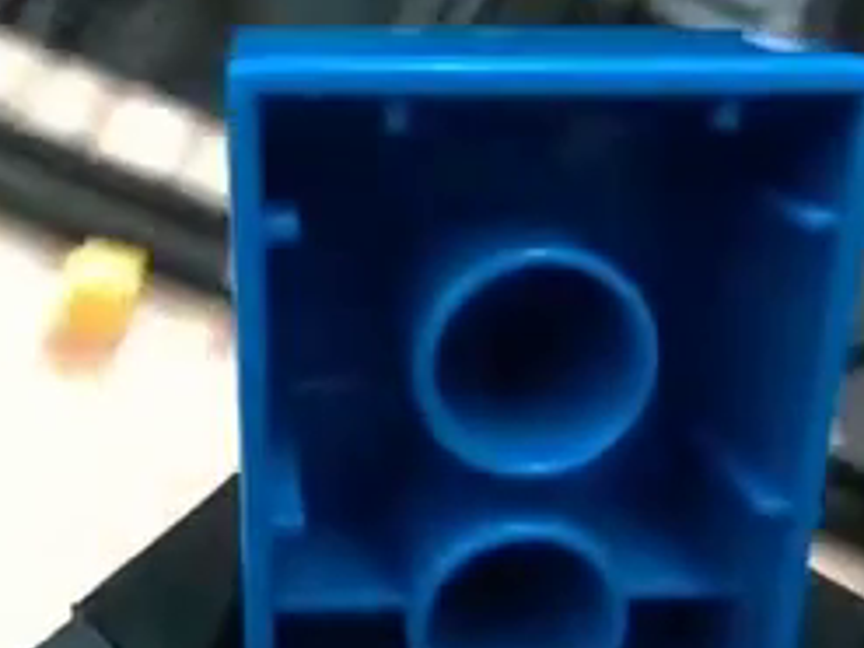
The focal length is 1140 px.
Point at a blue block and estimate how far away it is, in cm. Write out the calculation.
Location: (550, 225)
Edges: (246, 488), (820, 488)
Size in the image = 820 - 246 = 574 px
True size ≈ 3.3 cm
Distance from the camera = focal length · true size / size in the image = 1140 · 3.3 / 574 = 6.6 cm
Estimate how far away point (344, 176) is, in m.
0.068
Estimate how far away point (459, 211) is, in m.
0.070
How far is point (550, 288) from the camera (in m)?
0.070
